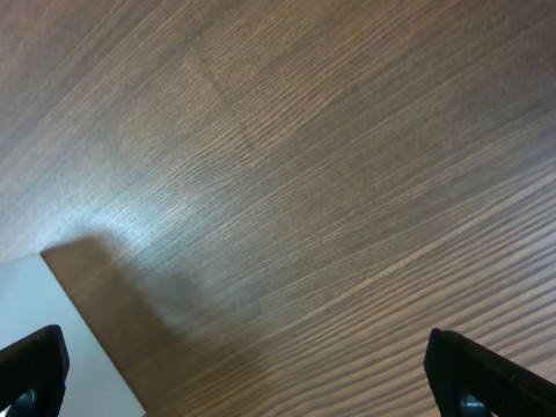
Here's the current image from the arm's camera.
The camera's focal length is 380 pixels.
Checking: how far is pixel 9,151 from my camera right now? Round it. 14 inches
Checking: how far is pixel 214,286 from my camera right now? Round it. 12 inches
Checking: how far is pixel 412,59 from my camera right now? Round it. 10 inches
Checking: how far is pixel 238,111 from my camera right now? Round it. 11 inches
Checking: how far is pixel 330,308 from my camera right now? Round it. 11 inches
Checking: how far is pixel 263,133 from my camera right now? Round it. 11 inches
